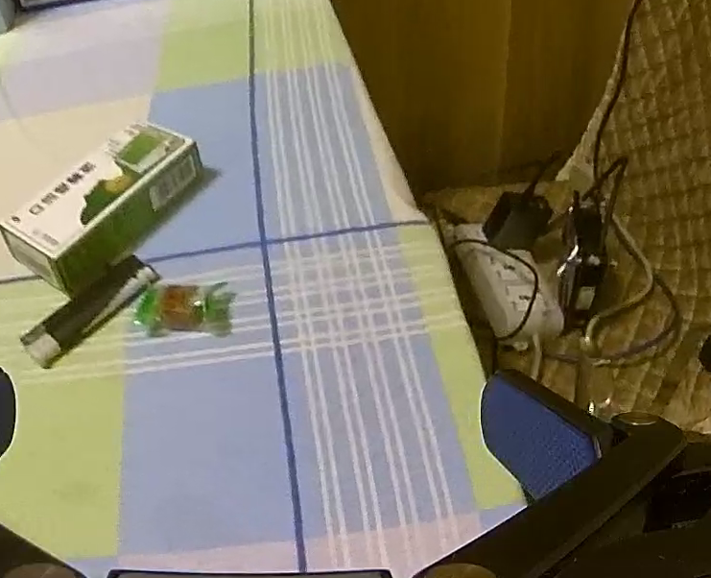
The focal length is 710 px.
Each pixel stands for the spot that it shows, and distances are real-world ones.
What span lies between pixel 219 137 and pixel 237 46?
0.12 metres

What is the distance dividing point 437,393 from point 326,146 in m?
0.19

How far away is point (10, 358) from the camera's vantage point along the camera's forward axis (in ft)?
1.13

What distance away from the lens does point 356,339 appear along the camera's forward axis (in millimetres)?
350

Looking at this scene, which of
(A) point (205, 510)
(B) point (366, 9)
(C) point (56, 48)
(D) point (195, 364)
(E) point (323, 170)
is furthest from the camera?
(B) point (366, 9)

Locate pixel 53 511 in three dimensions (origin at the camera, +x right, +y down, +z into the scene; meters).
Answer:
(-0.129, 0.102, 0.287)

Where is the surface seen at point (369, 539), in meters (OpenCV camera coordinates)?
(0.008, 0.101, 0.278)

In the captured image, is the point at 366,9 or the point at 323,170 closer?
the point at 323,170

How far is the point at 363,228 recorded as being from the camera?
40.1 centimetres

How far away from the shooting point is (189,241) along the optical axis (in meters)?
0.40

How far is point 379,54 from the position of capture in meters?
0.83

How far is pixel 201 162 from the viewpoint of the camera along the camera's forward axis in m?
0.45

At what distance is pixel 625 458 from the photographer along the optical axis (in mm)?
83

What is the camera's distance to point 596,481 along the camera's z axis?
0.08 metres

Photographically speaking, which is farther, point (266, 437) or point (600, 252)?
point (600, 252)

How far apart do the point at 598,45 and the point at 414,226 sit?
2.132ft

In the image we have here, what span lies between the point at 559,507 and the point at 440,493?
22.6 centimetres

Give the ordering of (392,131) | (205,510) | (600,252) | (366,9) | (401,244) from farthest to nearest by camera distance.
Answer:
(392,131) > (366,9) > (600,252) > (401,244) > (205,510)

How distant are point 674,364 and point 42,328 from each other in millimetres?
624

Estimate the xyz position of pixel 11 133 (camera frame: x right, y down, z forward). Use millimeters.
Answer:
(-253, -112, 480)

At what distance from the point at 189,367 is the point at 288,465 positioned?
74mm

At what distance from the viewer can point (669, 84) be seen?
731mm

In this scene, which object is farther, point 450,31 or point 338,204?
point 450,31
